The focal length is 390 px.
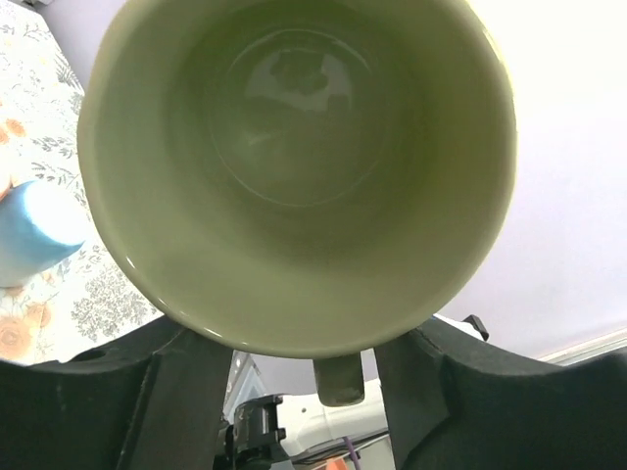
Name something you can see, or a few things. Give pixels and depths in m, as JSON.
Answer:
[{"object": "handle", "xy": [338, 380], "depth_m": 0.116}]

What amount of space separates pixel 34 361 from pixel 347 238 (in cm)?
41.7

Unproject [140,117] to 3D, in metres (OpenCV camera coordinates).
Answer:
(-0.042, -0.031, 0.096)

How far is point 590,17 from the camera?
0.61m

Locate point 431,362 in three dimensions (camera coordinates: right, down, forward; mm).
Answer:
(24, 24, 74)

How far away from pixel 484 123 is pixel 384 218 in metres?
0.05

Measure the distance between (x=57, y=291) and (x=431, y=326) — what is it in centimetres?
49.2

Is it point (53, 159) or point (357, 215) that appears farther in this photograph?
point (53, 159)

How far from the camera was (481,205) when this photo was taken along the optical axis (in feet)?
0.28

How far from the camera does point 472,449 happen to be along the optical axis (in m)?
0.06

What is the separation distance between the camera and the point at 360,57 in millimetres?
129

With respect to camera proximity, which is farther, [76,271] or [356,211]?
[76,271]

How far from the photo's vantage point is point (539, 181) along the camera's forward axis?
68.6cm

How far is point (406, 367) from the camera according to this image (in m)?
0.09

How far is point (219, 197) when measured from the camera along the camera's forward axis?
129mm

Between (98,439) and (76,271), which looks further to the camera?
(76,271)

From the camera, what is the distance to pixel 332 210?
143 millimetres

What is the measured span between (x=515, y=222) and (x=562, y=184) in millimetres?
101
